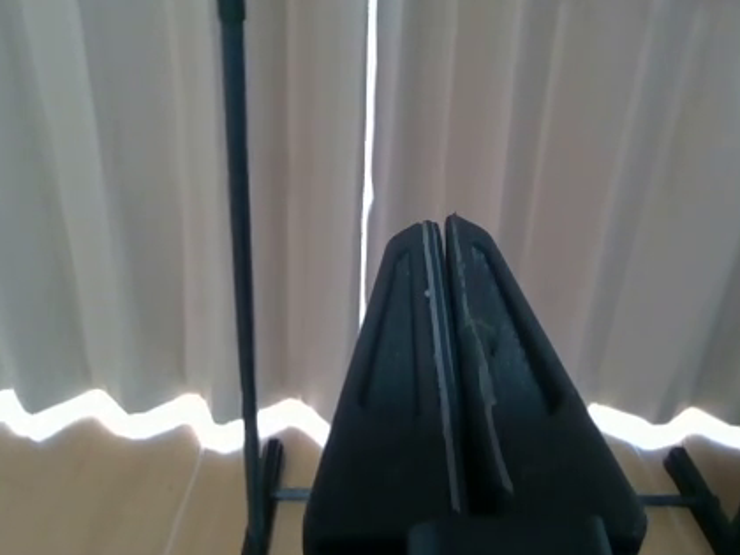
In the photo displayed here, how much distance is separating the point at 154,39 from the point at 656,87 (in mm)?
729

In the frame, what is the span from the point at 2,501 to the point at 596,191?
1.049 meters

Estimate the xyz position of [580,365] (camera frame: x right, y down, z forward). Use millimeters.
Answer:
(385, 161, 1031)

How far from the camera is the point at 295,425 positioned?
3.538 feet

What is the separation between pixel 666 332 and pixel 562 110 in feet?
1.523

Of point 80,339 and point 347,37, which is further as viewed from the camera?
point 80,339

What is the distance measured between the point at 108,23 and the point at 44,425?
0.714m

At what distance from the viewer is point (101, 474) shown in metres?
0.958

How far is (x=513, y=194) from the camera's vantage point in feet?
2.928

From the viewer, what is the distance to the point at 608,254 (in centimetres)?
93.0

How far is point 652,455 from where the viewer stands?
1073mm

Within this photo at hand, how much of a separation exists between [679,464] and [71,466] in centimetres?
106.8

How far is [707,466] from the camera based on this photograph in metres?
1.040

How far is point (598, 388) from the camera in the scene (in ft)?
3.593

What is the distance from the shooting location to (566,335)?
1007 mm

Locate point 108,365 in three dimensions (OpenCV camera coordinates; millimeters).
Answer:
(-481, 162, 1071)

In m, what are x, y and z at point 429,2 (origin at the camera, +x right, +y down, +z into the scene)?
(0.081, -0.380, 0.780)

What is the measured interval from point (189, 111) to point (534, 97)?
508 mm

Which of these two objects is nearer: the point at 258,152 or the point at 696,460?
the point at 258,152

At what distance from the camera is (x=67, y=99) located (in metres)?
0.857

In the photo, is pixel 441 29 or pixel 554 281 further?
pixel 554 281
